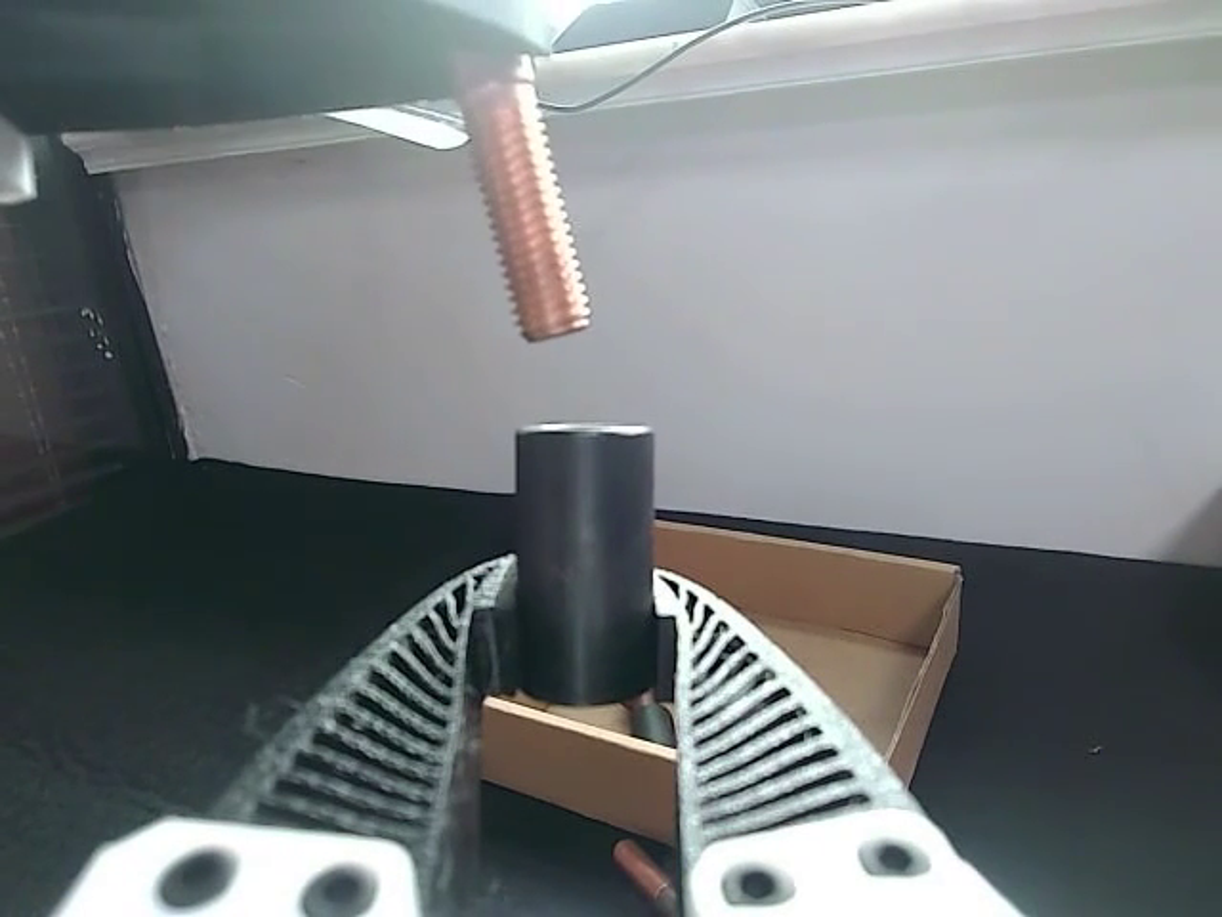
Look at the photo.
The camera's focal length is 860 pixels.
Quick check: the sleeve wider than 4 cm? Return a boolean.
false

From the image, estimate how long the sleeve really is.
3.8 cm

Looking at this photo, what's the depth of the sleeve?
11.5 cm

